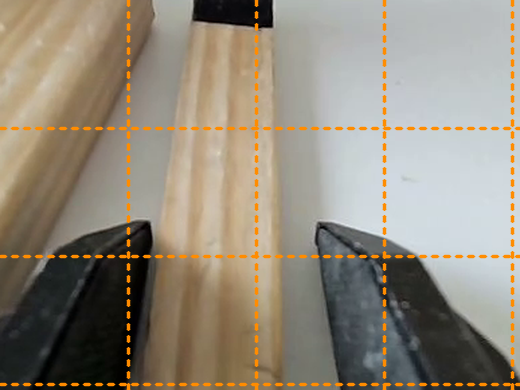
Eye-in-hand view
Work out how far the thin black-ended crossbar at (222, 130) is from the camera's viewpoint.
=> about 101 millimetres
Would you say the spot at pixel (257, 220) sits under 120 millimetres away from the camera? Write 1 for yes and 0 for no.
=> 1
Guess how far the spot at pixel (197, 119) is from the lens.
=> about 102 millimetres
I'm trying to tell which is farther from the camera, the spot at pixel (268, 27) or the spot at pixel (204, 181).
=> the spot at pixel (268, 27)
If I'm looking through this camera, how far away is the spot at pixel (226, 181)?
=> about 94 millimetres
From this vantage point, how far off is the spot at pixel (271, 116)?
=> about 105 millimetres
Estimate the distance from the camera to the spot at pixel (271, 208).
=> about 92 millimetres
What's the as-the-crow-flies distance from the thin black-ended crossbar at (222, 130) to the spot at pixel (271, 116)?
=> about 14 millimetres
